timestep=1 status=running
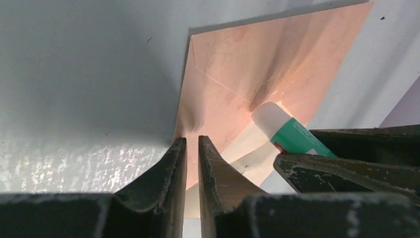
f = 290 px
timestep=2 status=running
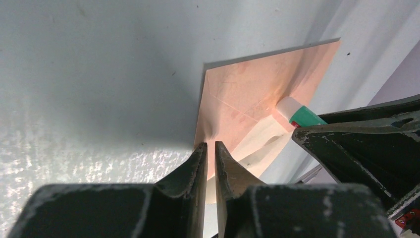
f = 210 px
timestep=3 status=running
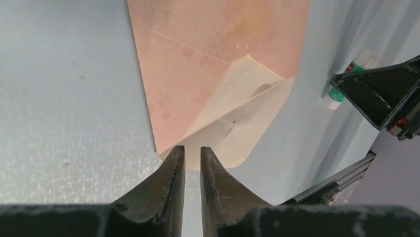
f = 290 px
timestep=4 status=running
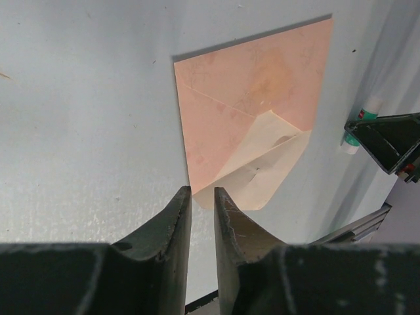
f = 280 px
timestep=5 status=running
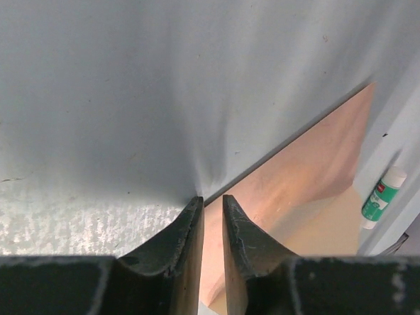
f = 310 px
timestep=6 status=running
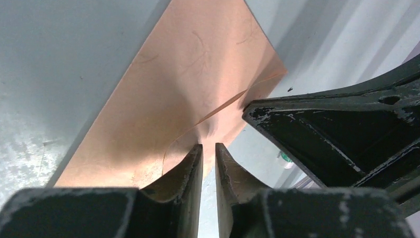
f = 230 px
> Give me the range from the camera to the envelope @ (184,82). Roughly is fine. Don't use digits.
four inches
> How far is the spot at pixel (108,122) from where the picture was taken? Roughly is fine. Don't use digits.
four inches
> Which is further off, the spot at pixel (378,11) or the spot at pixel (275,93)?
the spot at pixel (378,11)
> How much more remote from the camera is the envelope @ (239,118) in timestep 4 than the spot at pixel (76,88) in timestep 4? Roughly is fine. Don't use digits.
three inches
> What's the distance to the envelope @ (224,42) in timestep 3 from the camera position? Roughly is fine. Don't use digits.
eight inches
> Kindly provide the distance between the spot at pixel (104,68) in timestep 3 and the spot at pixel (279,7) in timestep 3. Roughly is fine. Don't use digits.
six inches
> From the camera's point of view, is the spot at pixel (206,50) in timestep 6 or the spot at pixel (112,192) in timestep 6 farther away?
the spot at pixel (206,50) in timestep 6
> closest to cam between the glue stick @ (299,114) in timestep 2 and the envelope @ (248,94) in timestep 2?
the envelope
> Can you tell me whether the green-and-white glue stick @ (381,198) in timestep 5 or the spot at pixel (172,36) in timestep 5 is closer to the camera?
the spot at pixel (172,36) in timestep 5
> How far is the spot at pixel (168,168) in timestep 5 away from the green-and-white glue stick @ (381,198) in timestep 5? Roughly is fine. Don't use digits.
eleven inches
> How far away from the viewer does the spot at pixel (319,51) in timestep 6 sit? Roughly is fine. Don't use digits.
seven inches
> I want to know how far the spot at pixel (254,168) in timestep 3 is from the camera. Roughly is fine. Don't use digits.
thirteen inches
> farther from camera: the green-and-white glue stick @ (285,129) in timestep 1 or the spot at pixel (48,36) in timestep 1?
the green-and-white glue stick @ (285,129) in timestep 1
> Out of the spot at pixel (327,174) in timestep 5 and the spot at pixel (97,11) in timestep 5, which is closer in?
the spot at pixel (97,11) in timestep 5
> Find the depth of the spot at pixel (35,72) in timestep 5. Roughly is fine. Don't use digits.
three inches
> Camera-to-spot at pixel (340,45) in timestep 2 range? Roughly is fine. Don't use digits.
eight inches
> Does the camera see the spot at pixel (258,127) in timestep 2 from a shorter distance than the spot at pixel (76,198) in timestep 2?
nope
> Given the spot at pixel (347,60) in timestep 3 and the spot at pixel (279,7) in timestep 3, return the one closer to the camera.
the spot at pixel (279,7) in timestep 3
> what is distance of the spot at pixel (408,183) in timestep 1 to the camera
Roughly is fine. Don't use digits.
four inches
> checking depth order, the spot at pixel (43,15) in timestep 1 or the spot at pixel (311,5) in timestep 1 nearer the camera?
the spot at pixel (43,15) in timestep 1
